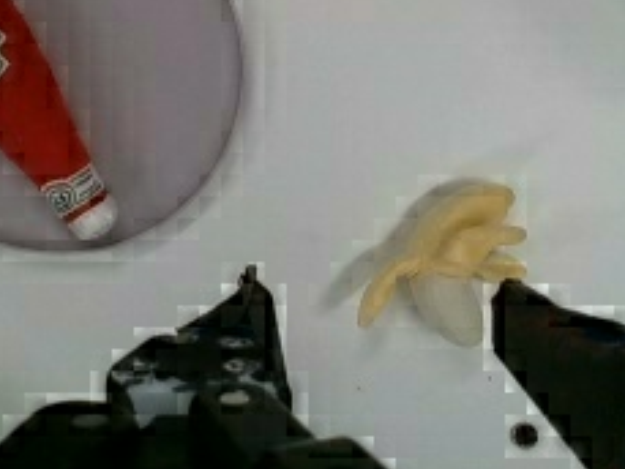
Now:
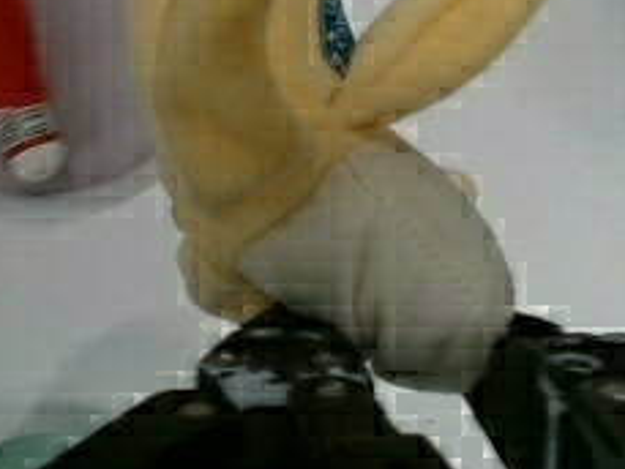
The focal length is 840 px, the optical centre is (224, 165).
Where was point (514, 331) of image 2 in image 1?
on the gripper
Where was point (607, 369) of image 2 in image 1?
on the gripper
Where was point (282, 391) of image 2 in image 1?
on the gripper
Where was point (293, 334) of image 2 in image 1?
on the gripper
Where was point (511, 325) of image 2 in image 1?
on the gripper
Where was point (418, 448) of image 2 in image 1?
on the gripper
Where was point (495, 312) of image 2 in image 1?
moved
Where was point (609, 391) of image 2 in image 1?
on the gripper
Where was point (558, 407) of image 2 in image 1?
on the gripper
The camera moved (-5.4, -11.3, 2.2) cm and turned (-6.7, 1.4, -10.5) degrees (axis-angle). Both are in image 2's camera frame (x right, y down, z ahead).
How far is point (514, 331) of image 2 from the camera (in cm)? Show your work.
Match in image 1: it moves with the camera, so can't triangulate
Depth by eye ≈ 13.9 cm
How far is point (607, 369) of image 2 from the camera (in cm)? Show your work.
Match in image 1: it moves with the camera, so can't triangulate
Depth by eye ≈ 12.3 cm
